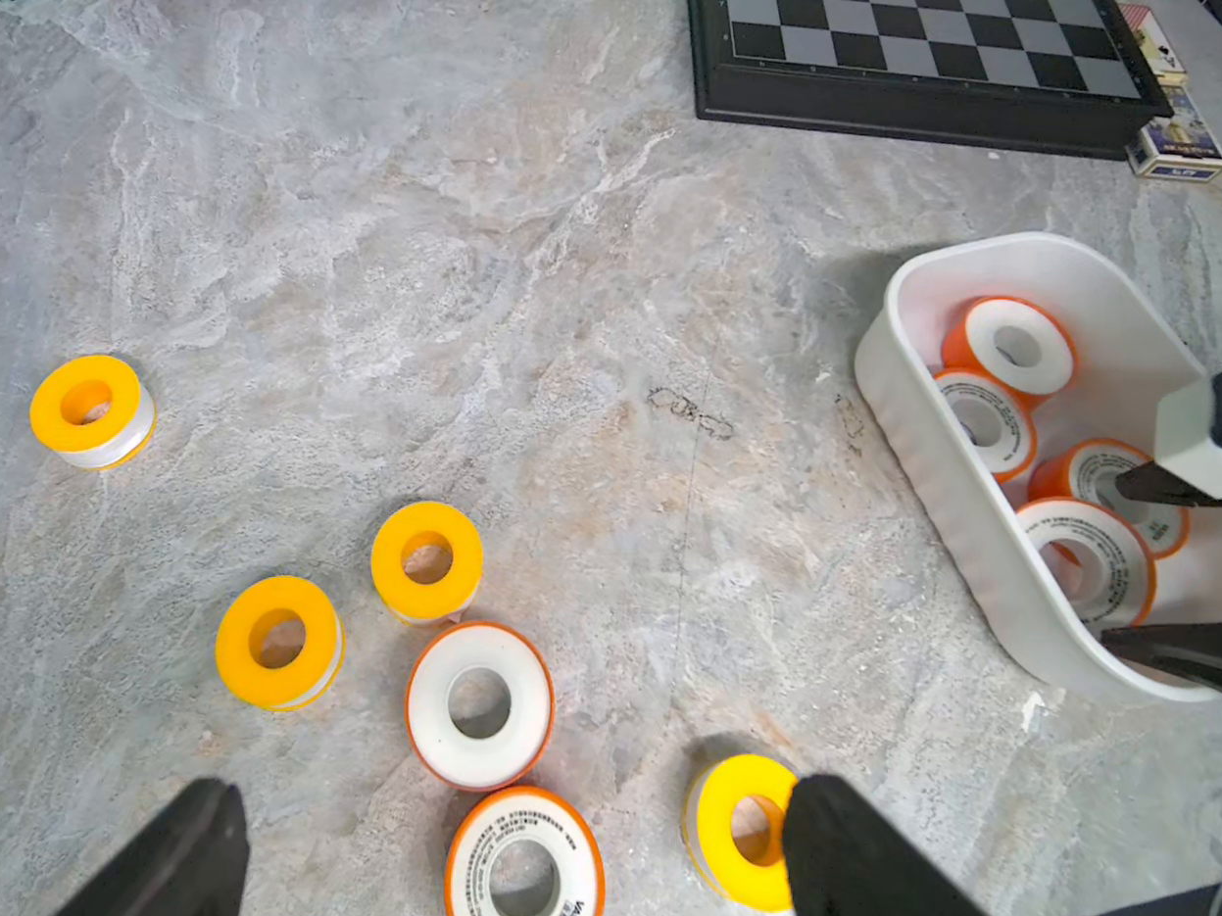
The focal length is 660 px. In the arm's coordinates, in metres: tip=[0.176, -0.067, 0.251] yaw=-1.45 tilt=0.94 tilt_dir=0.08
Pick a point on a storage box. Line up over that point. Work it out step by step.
Storage box: pixel (911, 427)
Where the gripper would land: (489, 787)
Error right in the image ≈ 0.245 m
Error up in the image ≈ 0.176 m
Image right, in the arm's axes = (cos(yaw), sin(yaw)) = (cos(-1.45), sin(-1.45)) = (0.121, -0.993)
Image up, in the arm's axes = (-sin(yaw), cos(yaw)) = (0.993, 0.121)
Move = error right × image right + error up × image up = 0.245 × (0.121, -0.993) + 0.176 × (0.993, 0.121) = (0.204, -0.222) m
Target = tip + move = (0.176, -0.067) + (0.204, -0.222) = (0.380, -0.289) m
Length of the move = √(0.204² + (-0.222)²) = 0.301 m
Lined up already (within 0.02 m)? 0.301 ≥ 0.02, so no
